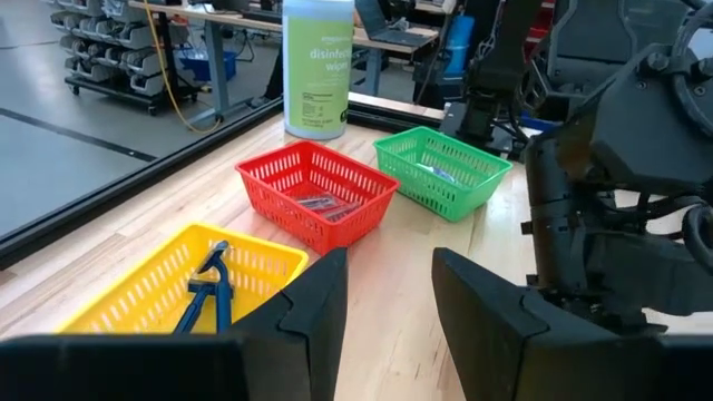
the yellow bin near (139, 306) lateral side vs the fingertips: left
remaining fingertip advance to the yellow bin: 12.4cm
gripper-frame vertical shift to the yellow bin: down by 10.6cm
